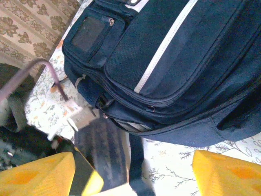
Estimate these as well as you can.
relative position of the strap located at <136, 159> wrt fingertips in gripper coords
(Unit: cm) Round it. Use signs: + is right and down and forward.
[1, 14, 14]
